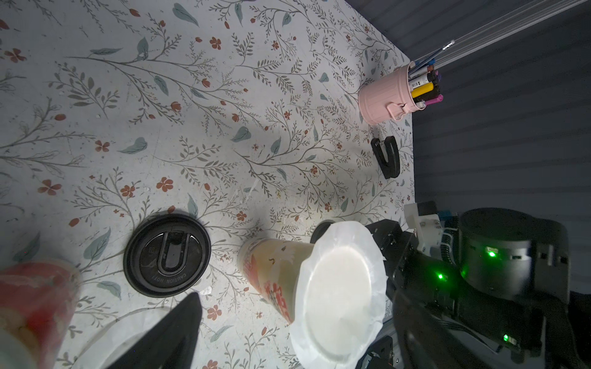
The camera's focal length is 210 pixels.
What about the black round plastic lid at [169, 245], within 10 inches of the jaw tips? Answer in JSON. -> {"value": true}
